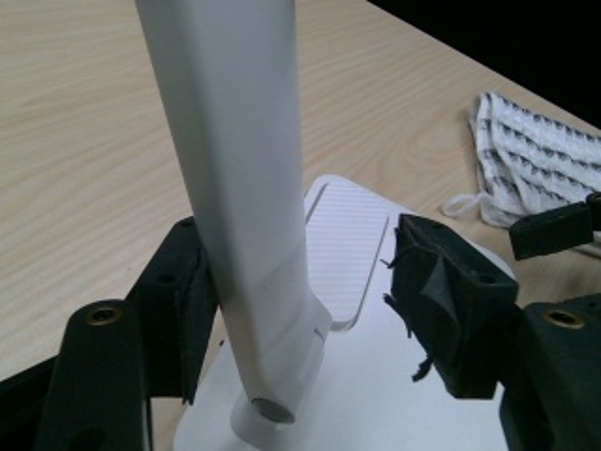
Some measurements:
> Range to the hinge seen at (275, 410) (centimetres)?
roughly 12.2 centimetres
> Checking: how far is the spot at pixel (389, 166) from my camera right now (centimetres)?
roughly 29.1 centimetres
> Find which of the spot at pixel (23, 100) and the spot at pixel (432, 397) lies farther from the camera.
the spot at pixel (23, 100)
